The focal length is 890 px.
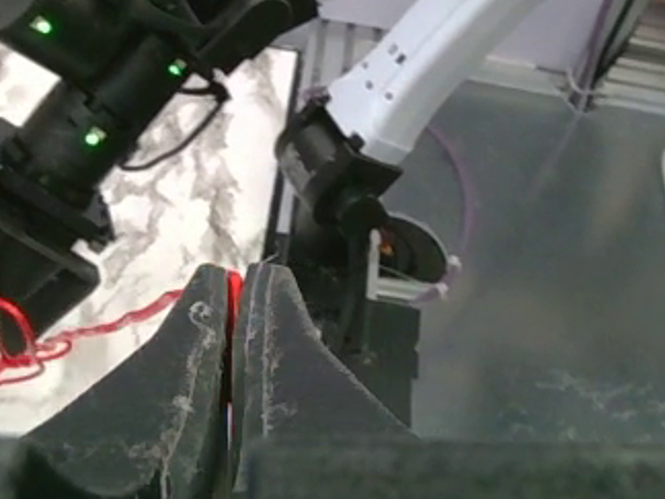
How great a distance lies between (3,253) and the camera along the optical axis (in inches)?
19.02

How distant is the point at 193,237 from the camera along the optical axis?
74.8 cm

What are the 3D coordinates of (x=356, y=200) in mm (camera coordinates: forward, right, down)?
(650, 16, -37)

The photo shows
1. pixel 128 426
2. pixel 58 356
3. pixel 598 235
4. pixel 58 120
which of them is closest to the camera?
pixel 128 426

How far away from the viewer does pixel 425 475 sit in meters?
0.034

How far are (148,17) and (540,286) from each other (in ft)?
1.521

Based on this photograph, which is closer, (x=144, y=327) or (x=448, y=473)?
(x=448, y=473)

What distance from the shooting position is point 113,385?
94mm

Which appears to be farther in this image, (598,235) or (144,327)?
(598,235)

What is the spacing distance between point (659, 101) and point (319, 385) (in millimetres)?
960

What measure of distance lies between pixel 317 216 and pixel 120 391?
0.568 metres

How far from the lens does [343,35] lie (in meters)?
0.950

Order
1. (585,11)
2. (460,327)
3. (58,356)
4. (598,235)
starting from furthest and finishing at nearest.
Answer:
(585,11) > (598,235) > (460,327) > (58,356)

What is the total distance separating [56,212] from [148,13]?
123 millimetres

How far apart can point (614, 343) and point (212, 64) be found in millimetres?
450

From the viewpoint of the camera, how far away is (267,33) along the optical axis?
47.3 cm

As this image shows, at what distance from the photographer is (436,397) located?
2.281ft

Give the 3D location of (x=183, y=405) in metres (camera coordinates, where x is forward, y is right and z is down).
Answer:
(0.087, -0.014, 0.015)

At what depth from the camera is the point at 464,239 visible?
802 mm

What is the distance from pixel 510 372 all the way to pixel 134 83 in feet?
1.311

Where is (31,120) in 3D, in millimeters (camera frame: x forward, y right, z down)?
(486, -169, -72)

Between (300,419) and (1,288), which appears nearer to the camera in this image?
(300,419)

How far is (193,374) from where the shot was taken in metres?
0.095
